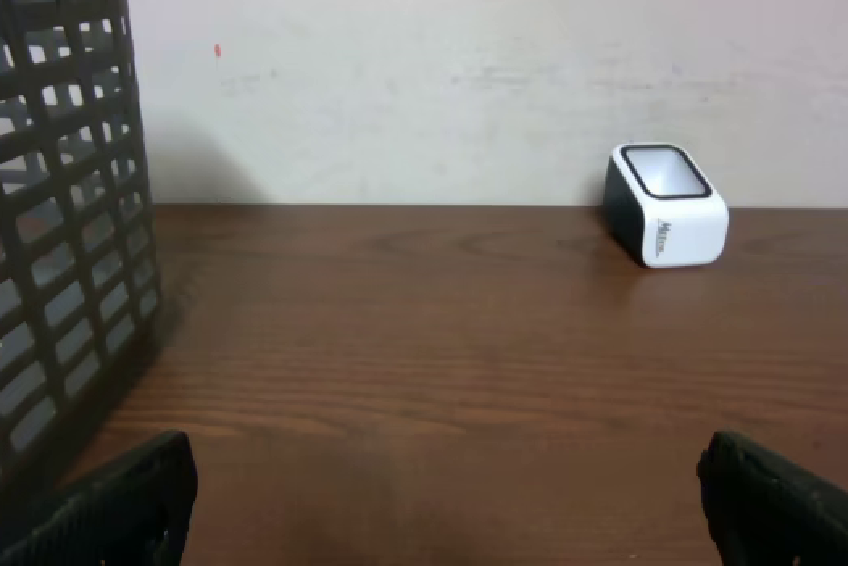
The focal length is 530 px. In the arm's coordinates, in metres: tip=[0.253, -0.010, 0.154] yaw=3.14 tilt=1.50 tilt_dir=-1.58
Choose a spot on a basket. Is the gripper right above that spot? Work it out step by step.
Basket: at (41, 262)
Spot straight below the gripper: below the image
Offset right in the image: about -0.189 m
Offset up in the image: about 0.150 m
Image right, in the arm's axes = (cos(yaw), sin(yaw)) = (cos(3.14), sin(3.14)) = (-1.000, 0.002)
Image up, in the arm's axes = (-sin(yaw), cos(yaw)) = (-0.002, -1.000)
Move = offset right * image right + offset up * image up = -0.189 * (-1.000, 0.002) + 0.150 * (-0.002, -1.000) = (0.189, -0.150) m
New position = tip + move = (0.253, -0.010) + (0.189, -0.150) = (0.442, -0.160) m
Distance to move = sqrt(0.189^2 + (-0.150)^2) = 0.241 m
Lined up (within 0.02 m)? 0.241 >= 0.02, so no
